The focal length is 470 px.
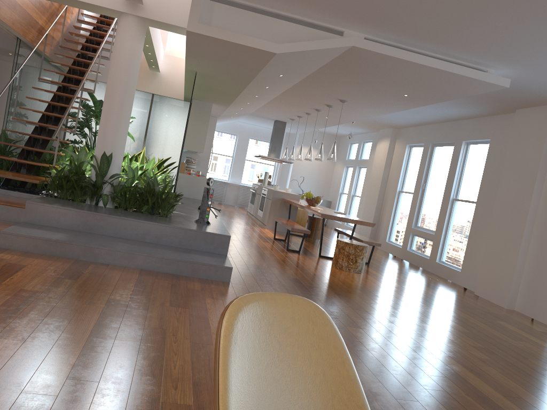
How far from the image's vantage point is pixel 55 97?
6.99 meters

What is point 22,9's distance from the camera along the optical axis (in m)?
6.13

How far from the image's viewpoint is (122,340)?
2.71 m

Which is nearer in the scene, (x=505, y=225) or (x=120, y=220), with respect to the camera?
(x=120, y=220)

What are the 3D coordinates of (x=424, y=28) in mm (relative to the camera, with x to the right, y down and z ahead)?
(1393, -1629, 4357)

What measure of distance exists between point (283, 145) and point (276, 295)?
1339 cm

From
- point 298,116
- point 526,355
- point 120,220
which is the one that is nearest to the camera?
point 526,355

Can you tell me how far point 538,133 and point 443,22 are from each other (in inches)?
116

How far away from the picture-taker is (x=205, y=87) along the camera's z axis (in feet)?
24.5

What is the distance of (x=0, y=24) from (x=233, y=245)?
4082mm

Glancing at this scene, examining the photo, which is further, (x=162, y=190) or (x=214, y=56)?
(x=162, y=190)

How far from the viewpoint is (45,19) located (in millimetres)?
7084

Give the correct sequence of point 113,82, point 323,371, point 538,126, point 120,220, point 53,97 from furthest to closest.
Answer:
point 53,97 > point 538,126 > point 113,82 > point 120,220 > point 323,371

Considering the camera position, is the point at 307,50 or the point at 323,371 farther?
the point at 307,50

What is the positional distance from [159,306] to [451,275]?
5.68 m

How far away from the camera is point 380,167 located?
10.9 m

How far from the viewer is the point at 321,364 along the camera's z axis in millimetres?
1428

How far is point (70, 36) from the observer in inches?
338

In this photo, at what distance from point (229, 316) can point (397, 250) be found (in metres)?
8.81

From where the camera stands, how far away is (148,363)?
2487 millimetres

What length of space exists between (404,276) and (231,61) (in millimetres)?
4129

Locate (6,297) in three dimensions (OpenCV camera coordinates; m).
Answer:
(-1.71, 0.59, 3.03)

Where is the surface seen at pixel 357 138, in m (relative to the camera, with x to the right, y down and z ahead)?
(2.32, -1.85, 13.09)
